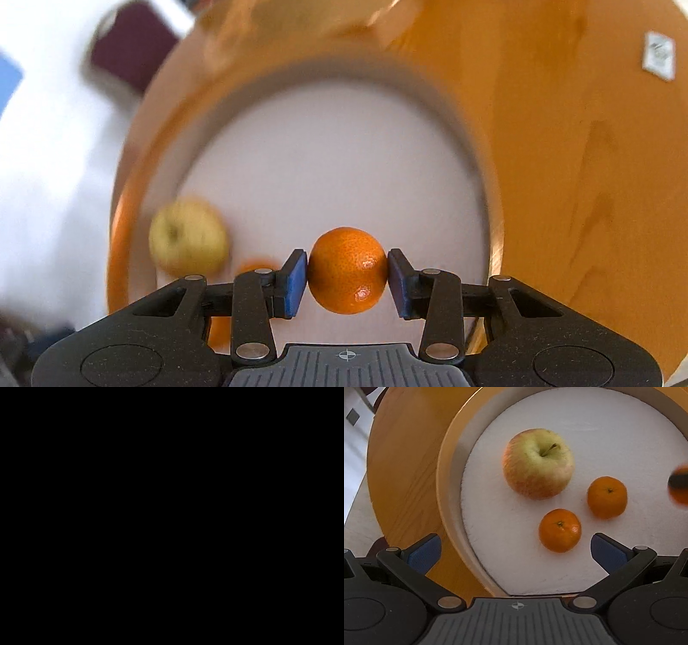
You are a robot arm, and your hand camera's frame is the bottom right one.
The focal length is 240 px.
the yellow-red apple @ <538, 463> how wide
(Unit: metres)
0.074 metres.
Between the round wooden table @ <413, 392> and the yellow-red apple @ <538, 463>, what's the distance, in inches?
15.2 inches.
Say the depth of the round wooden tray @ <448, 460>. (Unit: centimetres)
26.5 centimetres.
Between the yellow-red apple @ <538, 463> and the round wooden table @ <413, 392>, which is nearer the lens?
The yellow-red apple.
